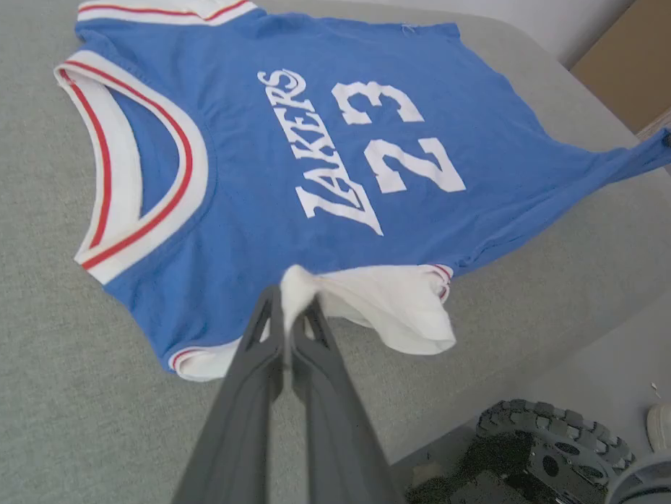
Query: I want to know how far the spot at pixel [107, 453] is from the camera. No need to be exact. Answer in a sentence.
Result: The z-distance from the camera to the spot at pixel [107, 453] is 0.17 metres.
Query: In this picture, how far from the camera is the spot at pixel [318, 100]? No need to be exact. Answer in a sentence.
Result: Measured from the camera, the spot at pixel [318, 100] is 0.31 metres away.
Query: Which is farther from the spot the photo was taken from, the spot at pixel [247, 397] or the spot at pixel [657, 377]? Answer in a sentence.
Result: Depth comparison of the spot at pixel [247, 397] and the spot at pixel [657, 377]: the farther is the spot at pixel [657, 377].
Query: please estimate depth for the spot at pixel [167, 69]
No need to be exact. Answer in a sentence.
Result: Looking through the camera, the spot at pixel [167, 69] is about 0.27 metres away.
Query: What's the camera depth reading for the spot at pixel [119, 367]? No need to be exact. Answer in a sentence.
Result: The camera depth at the spot at pixel [119, 367] is 0.18 metres.
Query: distance from camera to the spot at pixel [373, 369]? No need to be exact. Answer in a sentence.
Result: The distance from the camera to the spot at pixel [373, 369] is 0.23 metres.
